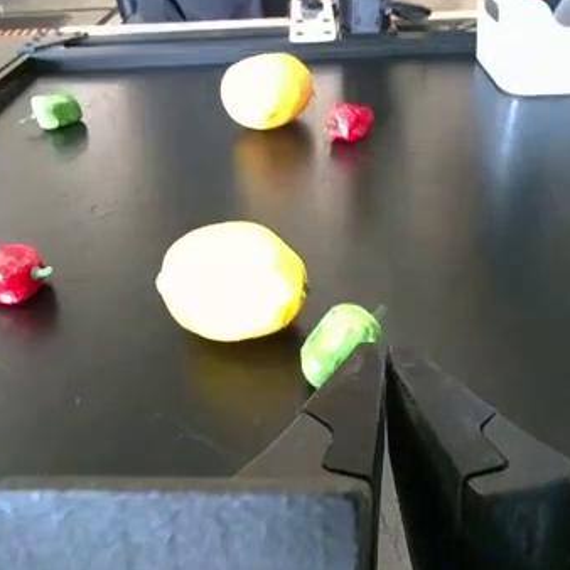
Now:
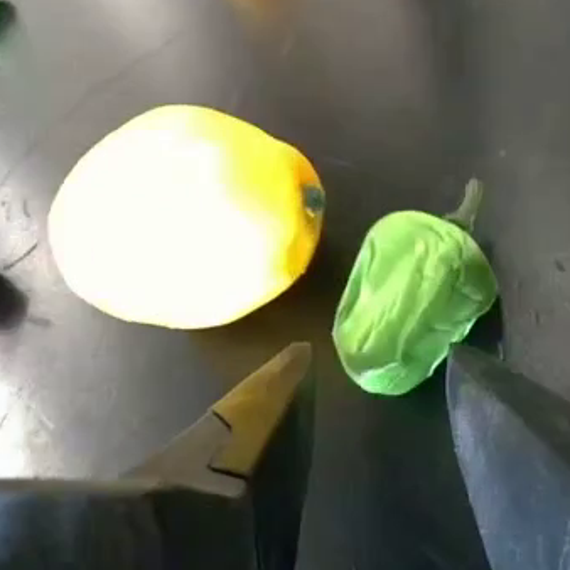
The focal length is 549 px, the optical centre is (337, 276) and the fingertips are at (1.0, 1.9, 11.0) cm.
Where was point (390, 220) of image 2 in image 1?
[342, 306]
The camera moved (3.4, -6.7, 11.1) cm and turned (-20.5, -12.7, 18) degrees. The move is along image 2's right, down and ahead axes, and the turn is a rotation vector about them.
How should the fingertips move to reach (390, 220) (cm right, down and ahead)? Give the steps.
In image 1: (342, 306)
Lens distortion: small
With the camera's turn undone = (342, 306) rotated by (20.5, 12.7, -18) degrees = (446, 81)
Shift in y = 81 - 220 = -139 px
Pixels from centre = 81 - 276 = -195 px
Depth = (focal length × move down - pixels from centre × move ahead) / shift = (549 × (-6.7) - (-195) × 11.1) / (-139) = (-3678.3 - (-2164.5)) / (-139) = -1513.8 / (-139) = 10.9 cm
Right of the camera = (x - centre x) × depth / focal length = (390 - 337) × 10.9 / 549 = 1.1 cm
Down from the camera = (y - centre y) × depth / focal length = (220 - 276) × 10.9 / 549 = -1.1 cm
From the fingertips = (right, down, depth) - fingertips = (1.1, -1.1, 10.9) - (1.0, 1.9, 11.0) = (0.1, -3.0, -0.1) cm
Between the fingers? no
